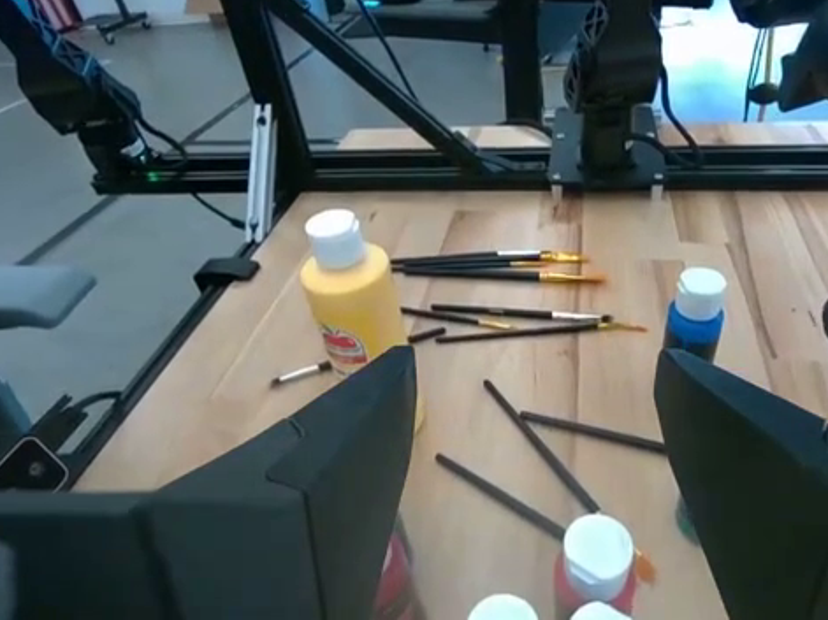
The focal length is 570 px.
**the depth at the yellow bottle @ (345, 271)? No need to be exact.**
roughly 30 cm

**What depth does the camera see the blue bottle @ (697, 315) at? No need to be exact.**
roughly 34 cm

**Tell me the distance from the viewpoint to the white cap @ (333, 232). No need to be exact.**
roughly 29 cm

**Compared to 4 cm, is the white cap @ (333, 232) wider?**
no

